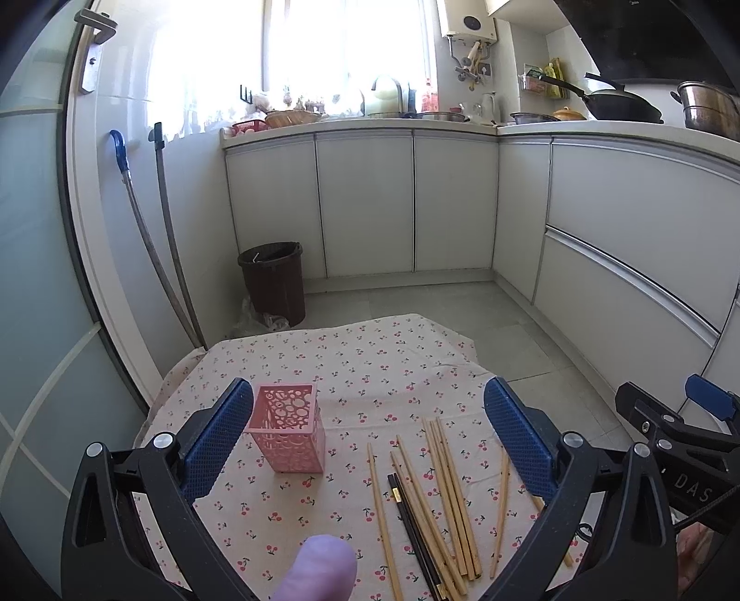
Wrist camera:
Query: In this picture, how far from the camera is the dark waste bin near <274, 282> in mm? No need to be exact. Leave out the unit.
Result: 998
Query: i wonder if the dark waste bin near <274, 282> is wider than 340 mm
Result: no
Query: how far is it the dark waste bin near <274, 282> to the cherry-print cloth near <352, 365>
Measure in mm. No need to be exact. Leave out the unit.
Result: 620
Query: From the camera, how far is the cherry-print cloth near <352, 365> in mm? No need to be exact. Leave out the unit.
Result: 498
